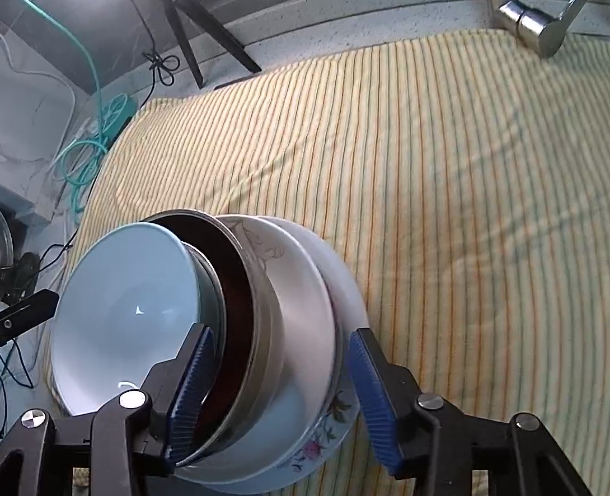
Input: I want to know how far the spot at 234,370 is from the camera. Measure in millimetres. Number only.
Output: 135
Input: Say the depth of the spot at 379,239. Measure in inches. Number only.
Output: 9.5
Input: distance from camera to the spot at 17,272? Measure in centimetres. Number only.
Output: 54.1
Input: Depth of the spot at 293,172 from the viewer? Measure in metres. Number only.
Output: 0.297
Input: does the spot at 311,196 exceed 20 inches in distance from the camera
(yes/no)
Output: No
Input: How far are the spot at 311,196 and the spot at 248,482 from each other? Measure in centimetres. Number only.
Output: 21.9
